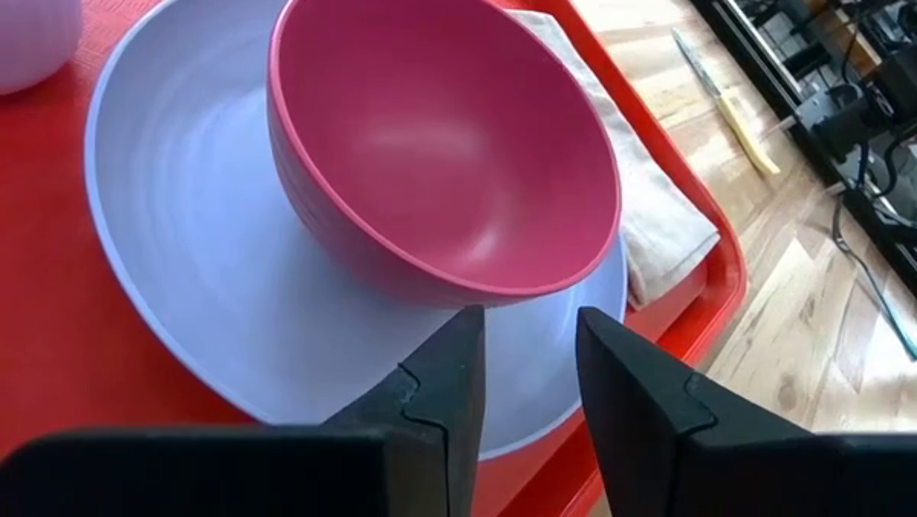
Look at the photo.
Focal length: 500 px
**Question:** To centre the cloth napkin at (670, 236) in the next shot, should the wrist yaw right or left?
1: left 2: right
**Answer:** 2

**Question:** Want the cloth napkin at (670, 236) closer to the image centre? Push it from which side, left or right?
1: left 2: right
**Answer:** 2

